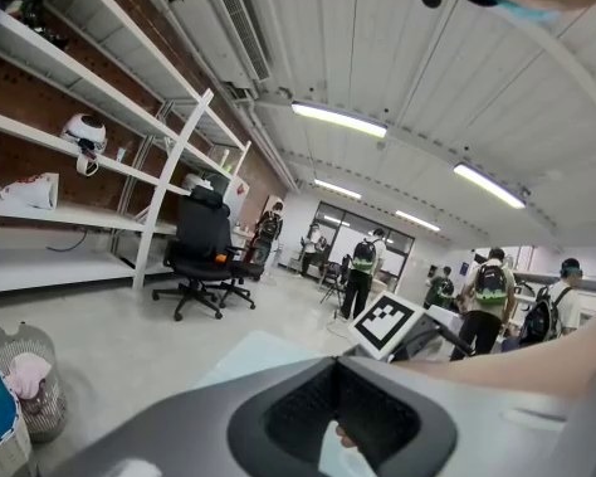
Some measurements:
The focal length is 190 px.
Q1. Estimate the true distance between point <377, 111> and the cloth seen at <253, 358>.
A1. I'd say 9.4 ft.

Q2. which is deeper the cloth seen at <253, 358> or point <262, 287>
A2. The more distant is point <262, 287>.

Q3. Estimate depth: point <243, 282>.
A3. Roughly 7.3 ft from the viewpoint.

